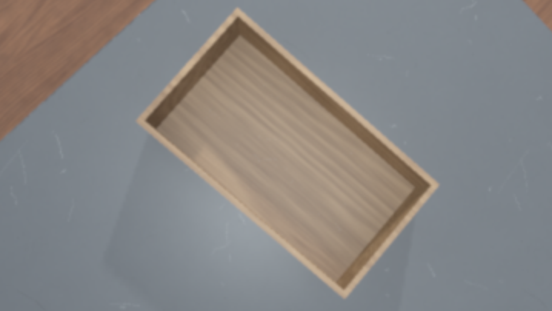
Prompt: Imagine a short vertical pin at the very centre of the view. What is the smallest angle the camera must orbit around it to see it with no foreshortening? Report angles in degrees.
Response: 84

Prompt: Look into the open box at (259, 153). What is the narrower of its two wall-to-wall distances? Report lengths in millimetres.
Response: 95

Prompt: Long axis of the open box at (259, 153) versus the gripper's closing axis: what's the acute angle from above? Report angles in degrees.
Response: 39

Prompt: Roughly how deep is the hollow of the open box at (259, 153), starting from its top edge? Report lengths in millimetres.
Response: 41

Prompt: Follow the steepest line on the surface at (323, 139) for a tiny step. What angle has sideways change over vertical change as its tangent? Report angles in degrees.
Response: 90

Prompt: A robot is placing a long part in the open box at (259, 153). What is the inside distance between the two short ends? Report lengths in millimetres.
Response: 177

